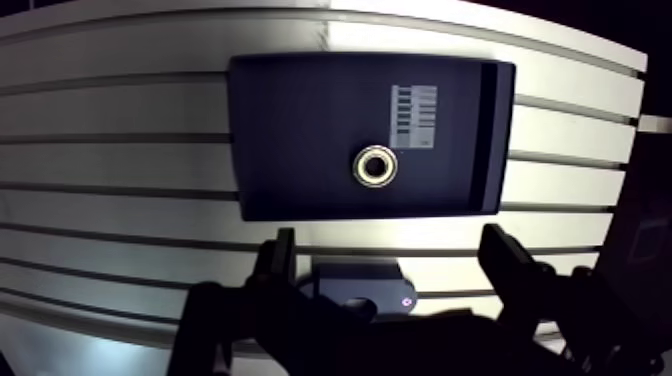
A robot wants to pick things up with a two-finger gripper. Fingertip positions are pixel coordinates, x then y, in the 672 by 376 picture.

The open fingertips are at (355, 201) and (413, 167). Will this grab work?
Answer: No

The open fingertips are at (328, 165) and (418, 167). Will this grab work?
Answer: Yes

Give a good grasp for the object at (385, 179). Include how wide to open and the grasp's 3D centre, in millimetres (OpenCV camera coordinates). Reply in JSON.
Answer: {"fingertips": [[343, 179], [404, 147]], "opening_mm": 55, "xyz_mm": [41, -22, 299]}

